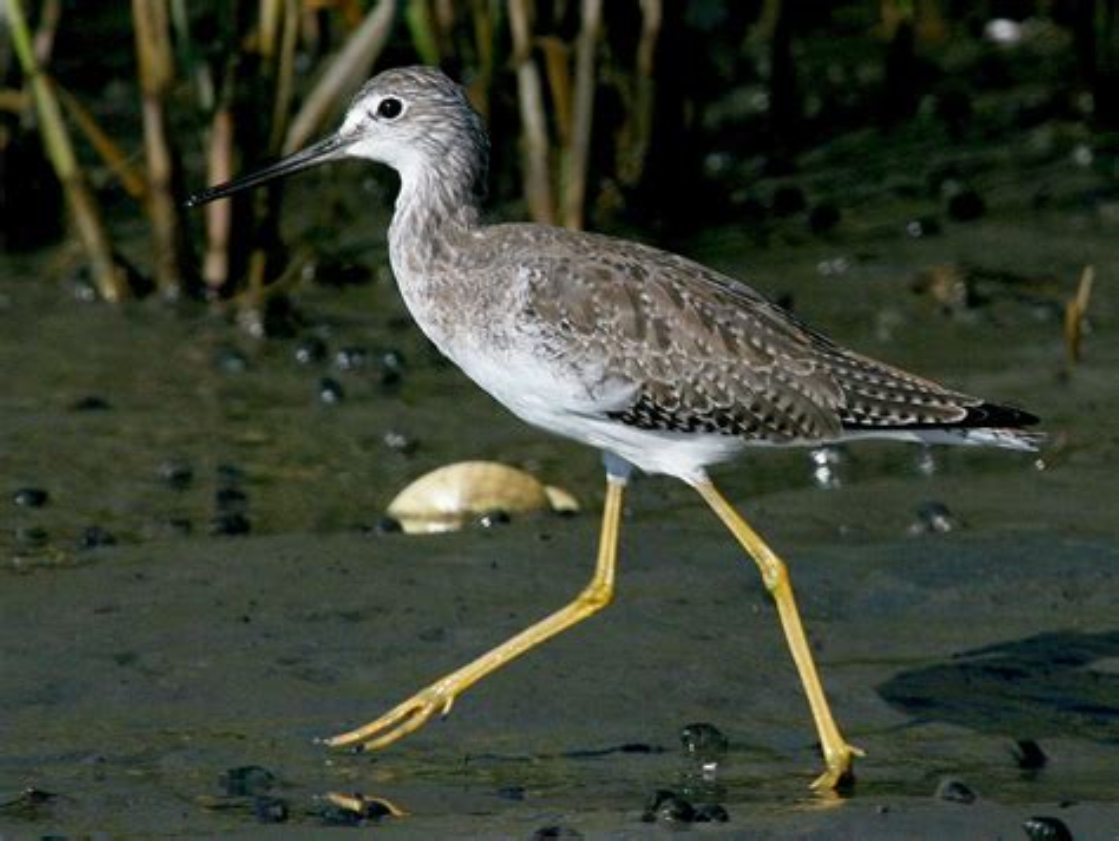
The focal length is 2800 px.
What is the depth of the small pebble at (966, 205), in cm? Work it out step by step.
Edge pixels: (945, 205), (985, 205)
Physical size ≈ 20.6 cm
Size in pixels = 985 − 945 = 40 px
Distance = focal length × physical size ÷ size in pixels = 2800 × 20.6 ÷ 40 = 1442.0 cm
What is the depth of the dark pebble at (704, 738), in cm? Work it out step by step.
Edge pixels: (680, 740), (728, 740)
Physical size ≈ 14.0 cm
Size in pixels = 728 − 680 = 48 px
Distance = focal length × physical size ÷ size in pixels = 2800 × 14.0 ÷ 48 = 816.7 cm
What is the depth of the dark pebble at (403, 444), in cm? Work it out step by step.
Edge pixels: (382, 437), (418, 448)
Physical size ≈ 15.6 cm
Size in pixels = √((418 − 382)² + (448 − 437)²) = 38 px
Distance = focal length × physical size ÷ size in pixels = 2800 × 15.6 ÷ 38 = 1149.5 cm
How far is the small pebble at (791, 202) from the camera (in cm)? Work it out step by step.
Edge pixels: (771, 200), (806, 200)
Physical size ≈ 18.4 cm
Size in pixels = 806 − 771 = 35 px
Distance = focal length × physical size ÷ size in pixels = 2800 × 18.4 ÷ 35 = 1472.0 cm
